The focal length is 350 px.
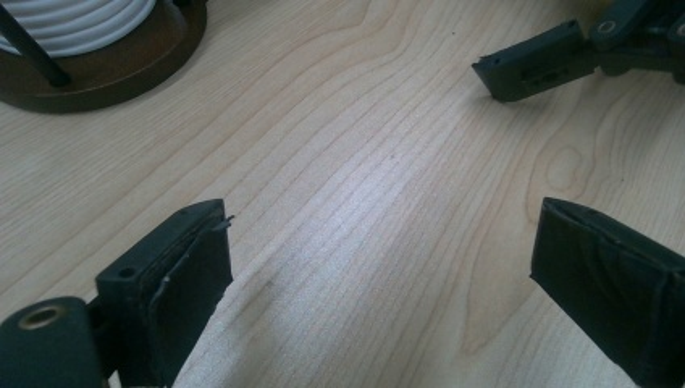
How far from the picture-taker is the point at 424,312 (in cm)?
11.7

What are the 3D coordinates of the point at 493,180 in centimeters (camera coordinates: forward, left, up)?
(14.1, -6.2, 0.5)

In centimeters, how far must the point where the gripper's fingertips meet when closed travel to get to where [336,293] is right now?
3.1

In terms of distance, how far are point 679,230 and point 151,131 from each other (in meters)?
0.215

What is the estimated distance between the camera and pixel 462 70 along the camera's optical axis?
16.8 centimetres

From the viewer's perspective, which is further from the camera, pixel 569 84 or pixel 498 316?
pixel 569 84

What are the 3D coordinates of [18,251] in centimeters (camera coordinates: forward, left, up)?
(12.1, 11.2, -2.0)

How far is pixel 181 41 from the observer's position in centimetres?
15.5

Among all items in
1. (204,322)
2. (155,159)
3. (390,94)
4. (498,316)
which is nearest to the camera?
(204,322)

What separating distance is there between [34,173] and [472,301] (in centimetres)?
17.0

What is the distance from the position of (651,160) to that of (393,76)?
11.7 centimetres

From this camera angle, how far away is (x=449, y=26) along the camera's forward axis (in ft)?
0.596

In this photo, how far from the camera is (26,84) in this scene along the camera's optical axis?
0.138 metres

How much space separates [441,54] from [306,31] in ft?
0.225

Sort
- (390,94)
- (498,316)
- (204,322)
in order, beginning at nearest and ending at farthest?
(204,322) < (498,316) < (390,94)

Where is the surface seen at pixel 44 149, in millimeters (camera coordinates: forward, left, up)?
(139, 119, 18)

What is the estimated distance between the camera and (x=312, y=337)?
0.112m

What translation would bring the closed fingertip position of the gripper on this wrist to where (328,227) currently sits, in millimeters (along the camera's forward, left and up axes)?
(17, 15, -6)

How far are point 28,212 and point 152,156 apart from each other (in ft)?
0.153

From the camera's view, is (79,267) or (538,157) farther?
(538,157)

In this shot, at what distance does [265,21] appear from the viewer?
177 mm

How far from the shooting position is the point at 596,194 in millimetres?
140

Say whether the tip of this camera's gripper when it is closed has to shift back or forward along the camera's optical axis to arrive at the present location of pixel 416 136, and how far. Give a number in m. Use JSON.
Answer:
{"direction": "forward", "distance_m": 0.037}

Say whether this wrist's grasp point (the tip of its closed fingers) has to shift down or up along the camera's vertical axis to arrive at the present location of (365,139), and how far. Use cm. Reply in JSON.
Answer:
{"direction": "up", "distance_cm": 2.9}

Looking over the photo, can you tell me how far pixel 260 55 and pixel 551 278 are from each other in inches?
5.87

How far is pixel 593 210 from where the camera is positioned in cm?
7.6

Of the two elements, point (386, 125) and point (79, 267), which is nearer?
point (79, 267)
